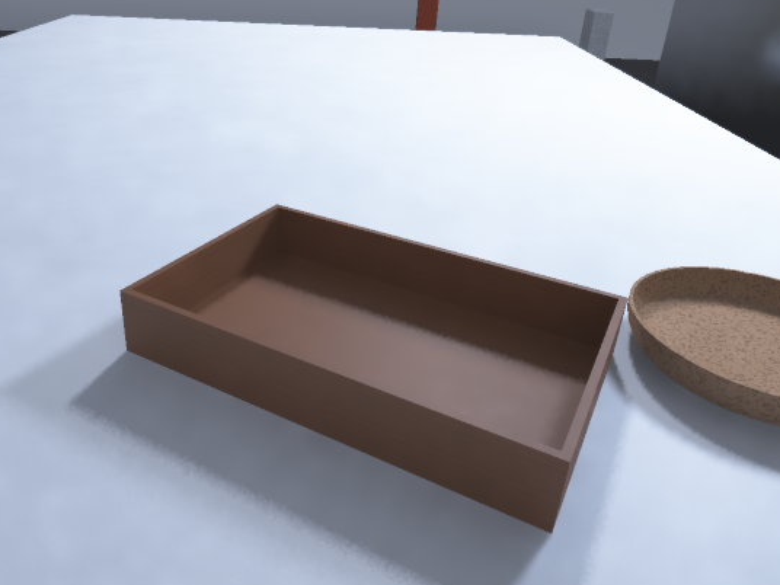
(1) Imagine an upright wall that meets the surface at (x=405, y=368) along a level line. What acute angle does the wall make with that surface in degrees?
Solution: 90
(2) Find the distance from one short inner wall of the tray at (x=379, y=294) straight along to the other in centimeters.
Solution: 16.2
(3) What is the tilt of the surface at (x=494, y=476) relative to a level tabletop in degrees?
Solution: 90
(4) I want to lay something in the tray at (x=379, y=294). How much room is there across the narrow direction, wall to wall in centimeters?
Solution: 10.0
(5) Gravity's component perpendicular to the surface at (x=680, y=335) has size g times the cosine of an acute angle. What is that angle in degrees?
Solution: 0
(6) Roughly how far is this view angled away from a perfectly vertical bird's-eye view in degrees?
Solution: 60
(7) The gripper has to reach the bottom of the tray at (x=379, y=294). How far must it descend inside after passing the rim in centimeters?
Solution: 2.4
